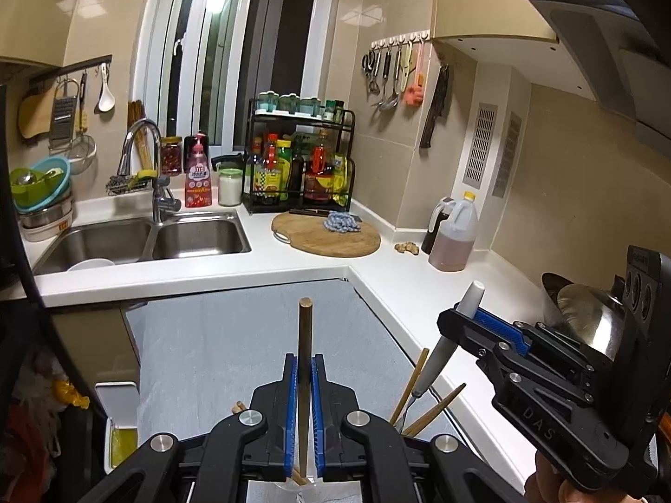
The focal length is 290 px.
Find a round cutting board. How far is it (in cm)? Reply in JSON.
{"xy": [305, 232], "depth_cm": 85.6}
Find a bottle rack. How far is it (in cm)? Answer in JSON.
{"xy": [259, 125], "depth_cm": 92.2}
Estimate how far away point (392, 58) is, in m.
0.690
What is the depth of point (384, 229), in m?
0.924
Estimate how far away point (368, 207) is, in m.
1.008
